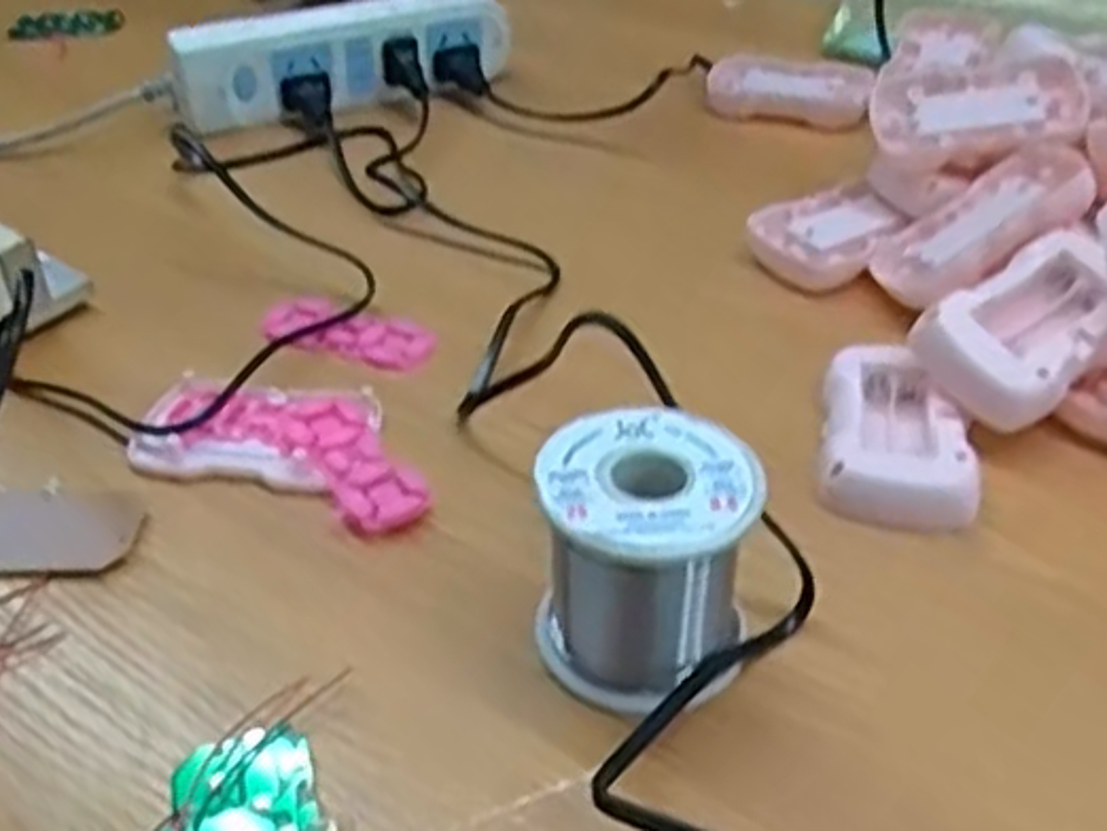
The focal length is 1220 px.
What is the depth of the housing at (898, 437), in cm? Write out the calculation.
Edge pixels: (898, 345), (898, 528)
Real size ≈ 6.5 cm
Size in pixels = 528 - 345 = 183 px
Depth = focal length · real size / size in pixels = 1220 · 6.5 / 183 = 43.3 cm
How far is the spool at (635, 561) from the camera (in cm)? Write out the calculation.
Edge pixels: (641, 407), (641, 716)
Real size ≈ 9.0 cm
Size in pixels = 716 - 407 = 309 px
Depth = focal length · real size / size in pixels = 1220 · 9.0 / 309 = 35.5 cm
